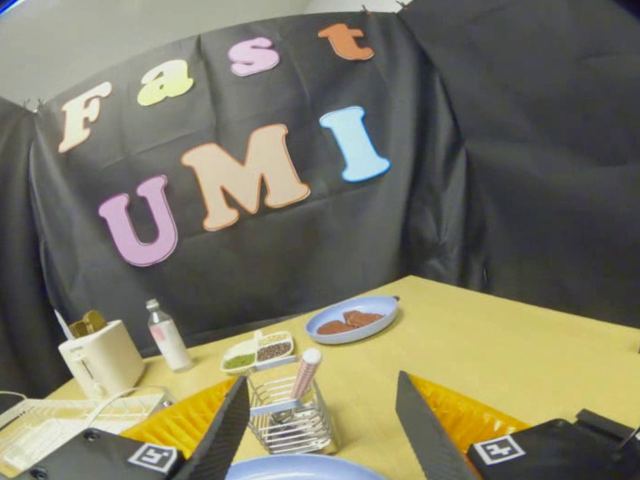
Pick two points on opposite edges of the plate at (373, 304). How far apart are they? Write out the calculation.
Actual size ≈ 20.1 cm
Edges: (309, 334), (397, 305)
Size in the image = √((397 − 309)² + (334 − 305)²) = 93 px
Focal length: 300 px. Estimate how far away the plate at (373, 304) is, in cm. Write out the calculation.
Distance from the camera = focal length × actual size / size in the image = 300 × 20.1 / 93 = 64.8 cm
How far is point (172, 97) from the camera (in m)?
0.840
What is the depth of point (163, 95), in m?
0.831
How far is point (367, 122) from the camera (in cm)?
93.9
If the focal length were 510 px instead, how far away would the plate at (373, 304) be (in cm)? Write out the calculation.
Distance from the camera = focal length × actual size / size in the image = 510 × 20.1 / 93 = 110.2 cm
